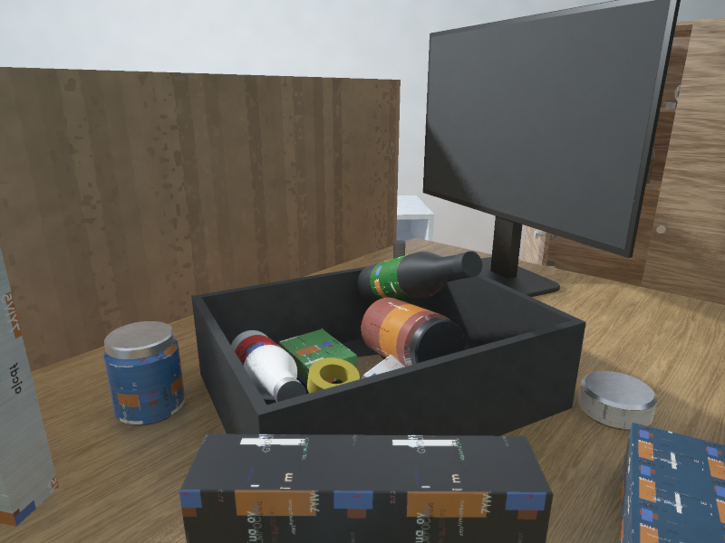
Input: Could you check if the monitor @ column 549, row 125 is closer to the camera than 500 mm?
Output: no
Input: Tell me the distance between the camera and the bottle @ column 416, row 275.
Output: 639 mm
Input: what depth is the jar @ column 410, row 332 at
Output: 593 mm
Input: What is the true 3D distance from the jar @ column 410, row 332 to the bottle @ column 416, row 275?
Output: 81 mm
Input: Which would the camera see as farther away: the spot at column 260, row 537 or the spot at column 306, row 367?
Output: the spot at column 306, row 367
Input: How far does the camera sit from the spot at column 298, row 157?
Output: 1116 mm
Input: Compute the norm of the vector from the spot at column 306, row 367 to the spot at column 178, row 529.
Output: 227 mm
